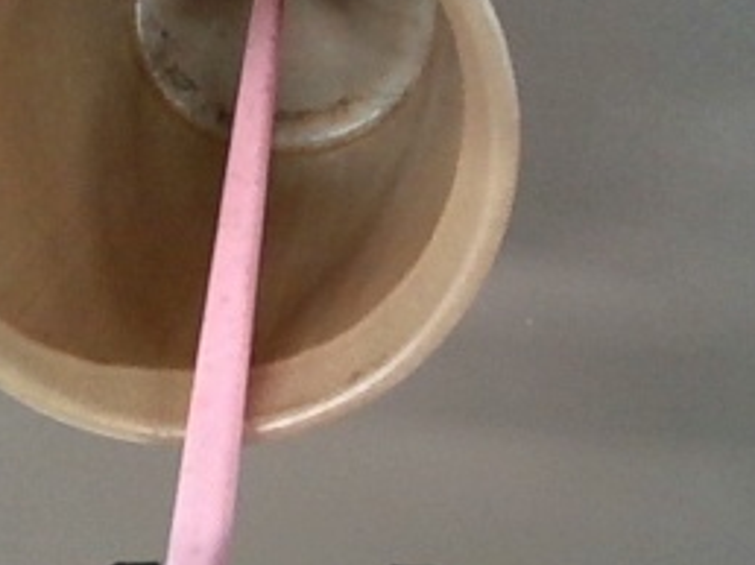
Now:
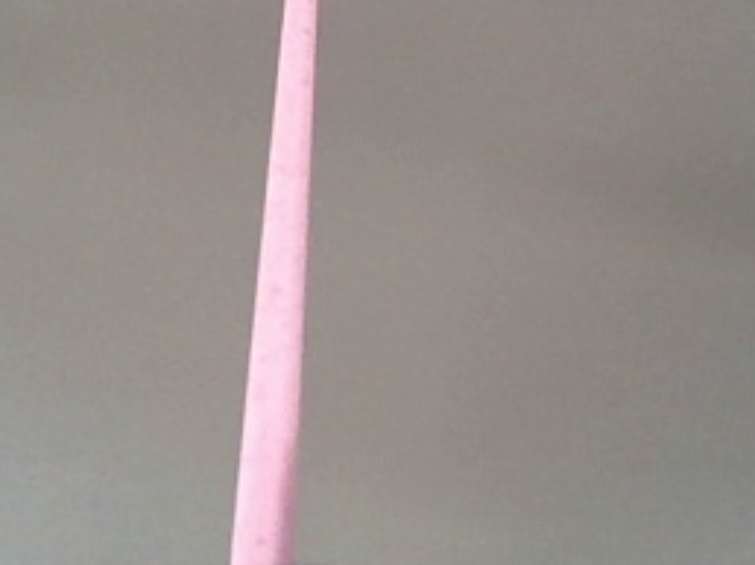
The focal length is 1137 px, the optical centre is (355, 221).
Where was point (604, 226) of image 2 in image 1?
out of view
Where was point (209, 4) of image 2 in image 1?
out of view
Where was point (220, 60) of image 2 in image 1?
out of view
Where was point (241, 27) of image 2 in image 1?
out of view
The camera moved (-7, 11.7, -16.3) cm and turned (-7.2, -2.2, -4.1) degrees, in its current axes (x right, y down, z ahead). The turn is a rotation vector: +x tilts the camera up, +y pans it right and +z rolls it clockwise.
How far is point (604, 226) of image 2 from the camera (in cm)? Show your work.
Same point in image 1: out of view, so can't triangulate
Estimated depth ≈ 51.3 cm
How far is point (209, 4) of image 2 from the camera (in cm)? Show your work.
Same point in image 1: out of view, so can't triangulate
Estimated depth ≈ 48.4 cm
